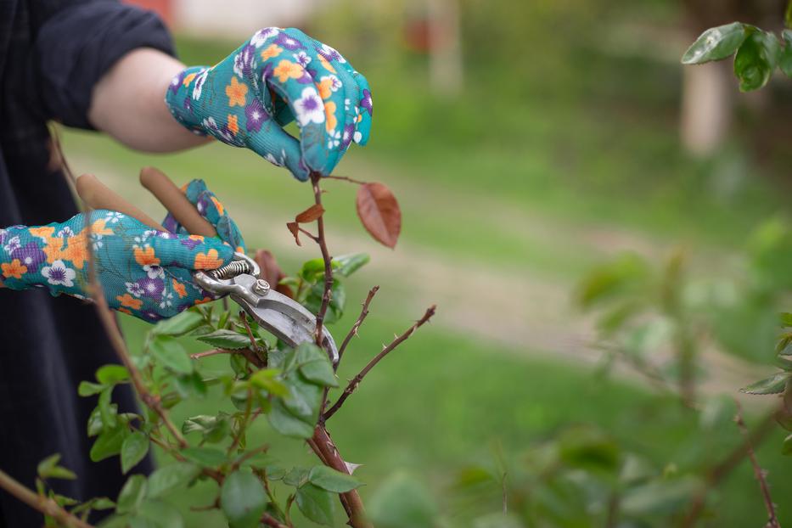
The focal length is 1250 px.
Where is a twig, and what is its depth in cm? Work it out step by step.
Location: (324, 257)
Opposite edges: (317, 172), (321, 345)
Apparent size = √((321 - 317)² + (345 - 172)²) = 173 px
True size ≈ 10.6 cm
Depth = focal length · true size / apparent size = 1250 · 10.6 / 173 = 76.6 cm
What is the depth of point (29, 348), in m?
0.965
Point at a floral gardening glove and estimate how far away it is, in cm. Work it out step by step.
Location: (278, 100)
Opposite edges: (171, 87), (371, 112)
Apparent size = √((371 - 171)² + (112 - 87)²) = 202 px
True size ≈ 13.4 cm
Depth = focal length · true size / apparent size = 1250 · 13.4 / 202 = 82.9 cm
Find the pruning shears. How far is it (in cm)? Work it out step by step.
Location: (224, 277)
Opposite edges: (84, 175), (336, 356)
Apparent size = √((336 - 84)² + (356 - 175)²) = 310 px
True size ≈ 20.5 cm
Depth = focal length · true size / apparent size = 1250 · 20.5 / 310 = 82.7 cm
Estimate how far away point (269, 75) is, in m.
0.816
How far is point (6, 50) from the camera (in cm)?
98.5
